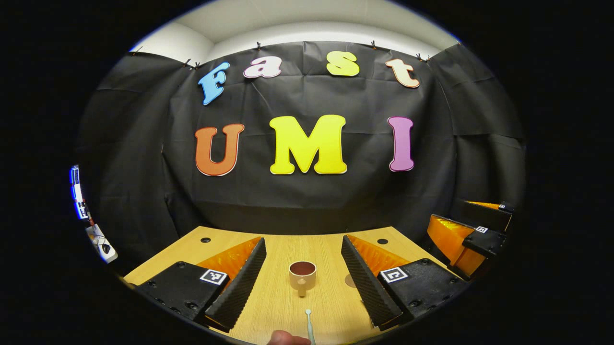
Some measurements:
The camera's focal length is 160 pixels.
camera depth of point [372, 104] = 0.61 m
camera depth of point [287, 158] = 0.63 m
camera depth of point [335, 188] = 0.63 m
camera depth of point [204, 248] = 0.45 m
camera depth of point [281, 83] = 0.61 m
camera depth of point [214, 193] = 0.62 m
